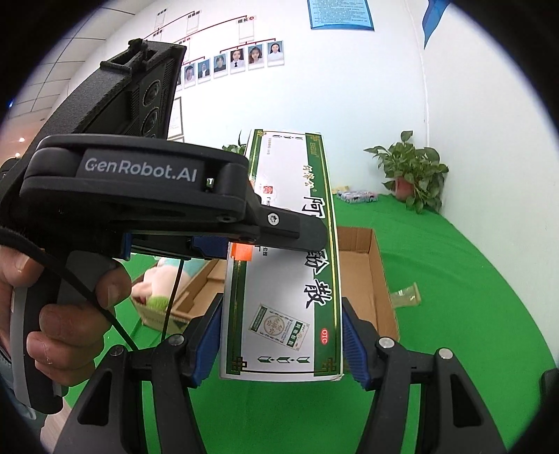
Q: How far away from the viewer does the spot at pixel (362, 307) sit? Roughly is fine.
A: 0.34 m
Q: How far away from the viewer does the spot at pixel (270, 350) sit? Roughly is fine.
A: 0.09 m
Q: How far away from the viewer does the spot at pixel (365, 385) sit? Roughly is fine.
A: 0.06 m
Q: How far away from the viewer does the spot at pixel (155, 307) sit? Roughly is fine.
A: 0.27 m
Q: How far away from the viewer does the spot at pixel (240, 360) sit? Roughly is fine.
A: 0.09 m
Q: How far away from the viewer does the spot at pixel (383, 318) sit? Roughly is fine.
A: 0.28 m
